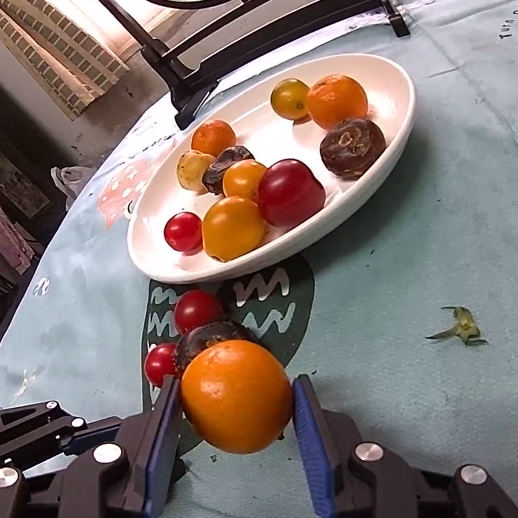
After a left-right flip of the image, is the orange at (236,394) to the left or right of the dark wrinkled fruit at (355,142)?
Right.

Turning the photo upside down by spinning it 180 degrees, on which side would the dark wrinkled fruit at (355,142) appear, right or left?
Left.

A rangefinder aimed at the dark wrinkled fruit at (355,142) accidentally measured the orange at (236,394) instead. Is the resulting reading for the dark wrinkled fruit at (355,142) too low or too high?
Too low.

